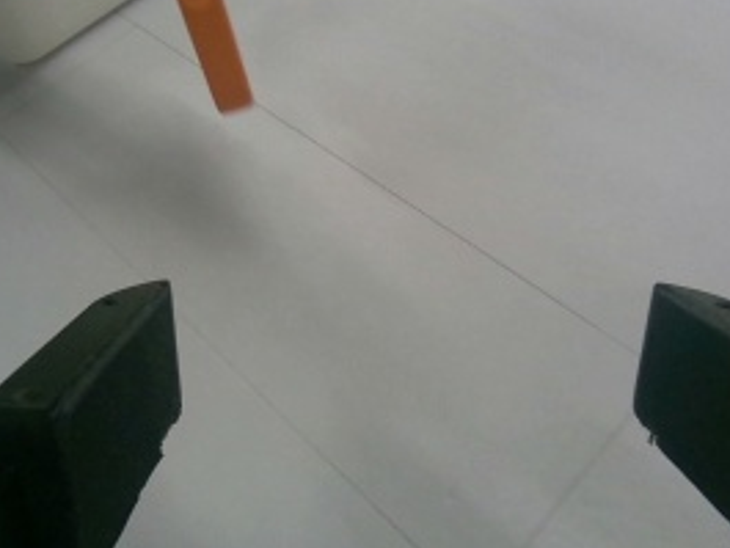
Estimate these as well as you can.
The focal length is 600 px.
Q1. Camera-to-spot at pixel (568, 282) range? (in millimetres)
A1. About 211 mm

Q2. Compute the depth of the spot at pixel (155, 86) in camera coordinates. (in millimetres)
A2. About 294 mm

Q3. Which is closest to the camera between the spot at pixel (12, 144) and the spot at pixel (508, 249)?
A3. The spot at pixel (508, 249)

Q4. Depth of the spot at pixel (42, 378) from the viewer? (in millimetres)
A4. About 68 mm

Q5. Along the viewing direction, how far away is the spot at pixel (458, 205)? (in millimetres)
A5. About 234 mm

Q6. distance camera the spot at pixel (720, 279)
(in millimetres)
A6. About 204 mm

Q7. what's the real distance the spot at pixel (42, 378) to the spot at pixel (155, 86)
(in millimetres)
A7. About 258 mm

